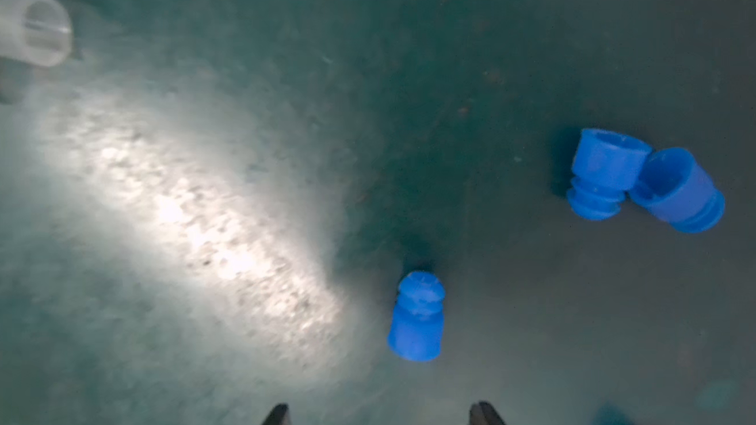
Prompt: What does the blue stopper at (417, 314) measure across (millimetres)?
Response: 15

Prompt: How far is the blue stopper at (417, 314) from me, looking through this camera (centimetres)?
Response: 11.1

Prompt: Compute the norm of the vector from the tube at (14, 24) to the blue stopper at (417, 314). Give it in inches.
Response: 5.0

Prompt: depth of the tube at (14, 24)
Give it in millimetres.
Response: 99

